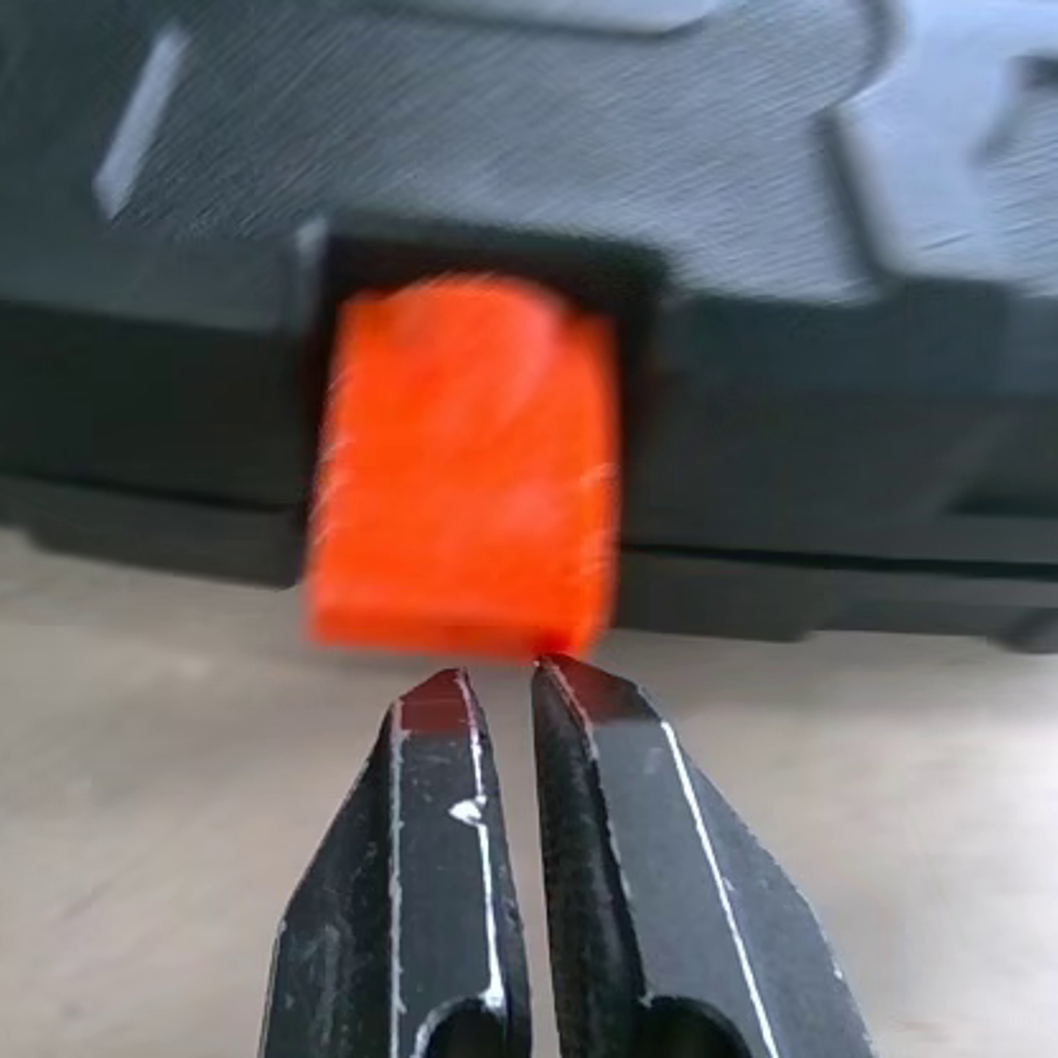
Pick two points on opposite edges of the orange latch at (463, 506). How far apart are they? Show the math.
Physical span: about 3.8 cm
Edge pixels: (454, 654), (479, 275)
Apparent span = sqrt((479 - 454)^2 + (654 - 275)^2) = 380 px
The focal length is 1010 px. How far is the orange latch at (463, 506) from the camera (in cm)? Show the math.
Distance = focal length * physical span / apparent span = 1010 * 3.8 / 380 = 10.1 cm
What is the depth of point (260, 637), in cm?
13.6
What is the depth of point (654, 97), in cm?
10.8
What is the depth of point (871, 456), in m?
0.11
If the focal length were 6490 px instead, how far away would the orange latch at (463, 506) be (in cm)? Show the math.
Distance = focal length * physical span / apparent span = 6490 * 3.8 / 380 = 64.9 cm
